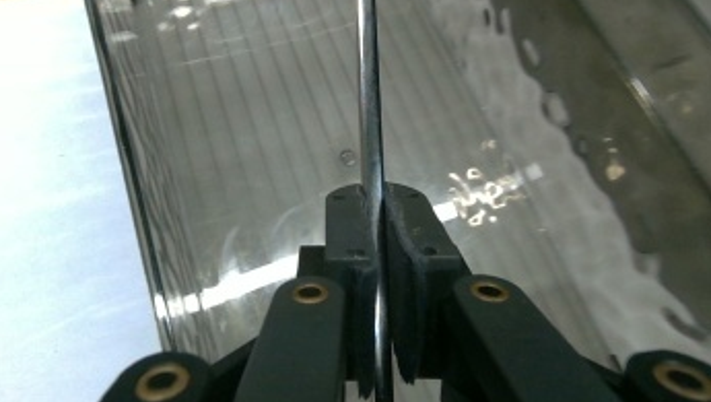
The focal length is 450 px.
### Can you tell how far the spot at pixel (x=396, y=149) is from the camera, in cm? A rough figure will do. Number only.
21

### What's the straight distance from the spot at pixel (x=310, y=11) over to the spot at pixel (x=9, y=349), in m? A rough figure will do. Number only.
0.20

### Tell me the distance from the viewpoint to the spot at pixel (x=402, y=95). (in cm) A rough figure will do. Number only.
22

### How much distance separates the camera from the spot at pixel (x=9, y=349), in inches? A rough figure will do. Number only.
6

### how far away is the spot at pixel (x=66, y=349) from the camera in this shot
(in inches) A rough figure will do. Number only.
6

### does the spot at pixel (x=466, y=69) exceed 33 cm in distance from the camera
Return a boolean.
false

